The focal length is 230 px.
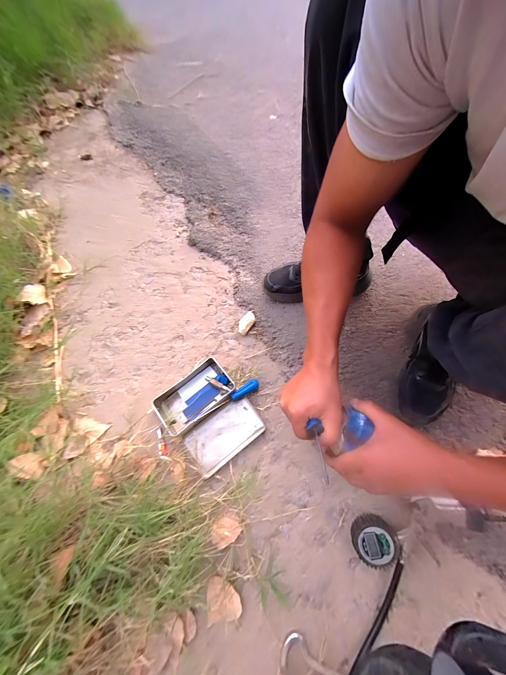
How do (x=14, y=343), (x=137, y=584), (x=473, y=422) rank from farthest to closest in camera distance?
1. (x=14, y=343)
2. (x=473, y=422)
3. (x=137, y=584)

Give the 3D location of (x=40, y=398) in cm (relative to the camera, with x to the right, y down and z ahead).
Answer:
(-49.9, 14.4, 53.3)

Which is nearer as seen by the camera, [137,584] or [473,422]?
[137,584]

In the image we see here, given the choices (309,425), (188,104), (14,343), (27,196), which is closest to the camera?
(309,425)

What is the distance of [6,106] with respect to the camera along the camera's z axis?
91.2 cm

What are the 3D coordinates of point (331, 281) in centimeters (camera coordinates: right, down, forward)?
(11.1, -7.9, 32.2)

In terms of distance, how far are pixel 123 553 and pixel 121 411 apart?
10.82 inches

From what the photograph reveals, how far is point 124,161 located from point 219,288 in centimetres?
72.6

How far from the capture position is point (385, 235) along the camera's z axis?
649mm

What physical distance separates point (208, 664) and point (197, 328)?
0.624 m

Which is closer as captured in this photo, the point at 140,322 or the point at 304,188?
the point at 304,188

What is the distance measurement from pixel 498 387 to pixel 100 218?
1102mm

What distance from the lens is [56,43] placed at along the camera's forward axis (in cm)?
98.3

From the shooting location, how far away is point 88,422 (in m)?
0.524

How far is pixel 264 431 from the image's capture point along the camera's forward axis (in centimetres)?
52.1

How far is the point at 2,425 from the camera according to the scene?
47.9 cm

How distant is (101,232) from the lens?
790mm

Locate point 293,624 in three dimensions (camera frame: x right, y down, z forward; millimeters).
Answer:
(70, 496, 393)

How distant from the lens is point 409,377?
0.449 m

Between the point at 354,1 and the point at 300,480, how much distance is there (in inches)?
26.10

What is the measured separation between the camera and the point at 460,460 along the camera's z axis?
233 mm

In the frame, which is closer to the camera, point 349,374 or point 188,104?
point 349,374

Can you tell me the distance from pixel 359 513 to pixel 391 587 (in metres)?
0.110
